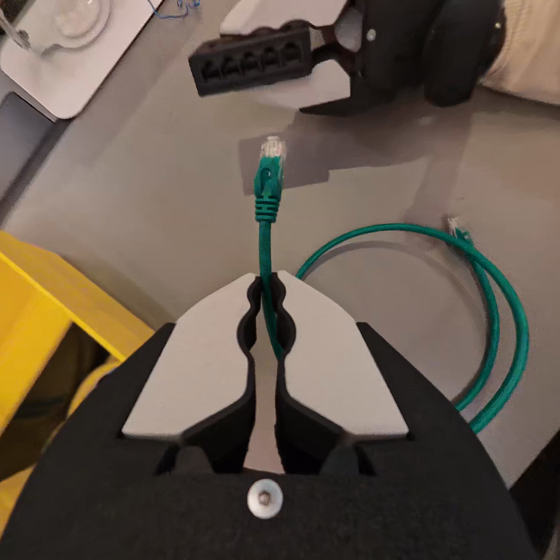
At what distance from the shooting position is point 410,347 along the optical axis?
0.254m

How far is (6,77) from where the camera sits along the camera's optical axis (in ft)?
1.269

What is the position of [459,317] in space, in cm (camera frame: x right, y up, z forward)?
(15.3, -3.3, 25.1)

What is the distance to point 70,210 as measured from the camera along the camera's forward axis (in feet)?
1.111

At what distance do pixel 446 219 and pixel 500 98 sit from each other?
0.117 m

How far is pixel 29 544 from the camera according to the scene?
0.043 metres

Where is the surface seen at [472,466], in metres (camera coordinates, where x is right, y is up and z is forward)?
(0.038, -0.037, 0.056)

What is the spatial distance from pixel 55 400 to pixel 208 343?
27.3 cm

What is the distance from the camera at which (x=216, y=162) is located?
1.033 feet

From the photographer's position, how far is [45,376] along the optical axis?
0.232 metres

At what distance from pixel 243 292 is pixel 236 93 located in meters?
0.297

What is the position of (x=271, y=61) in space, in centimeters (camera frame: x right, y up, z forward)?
(-0.7, 14.9, 20.8)

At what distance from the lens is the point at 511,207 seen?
0.848ft

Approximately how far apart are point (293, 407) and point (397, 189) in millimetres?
261

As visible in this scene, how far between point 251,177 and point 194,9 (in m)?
0.220

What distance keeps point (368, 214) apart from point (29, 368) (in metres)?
0.405

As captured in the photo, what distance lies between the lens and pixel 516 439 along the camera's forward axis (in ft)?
0.756

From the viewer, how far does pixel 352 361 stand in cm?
8.0
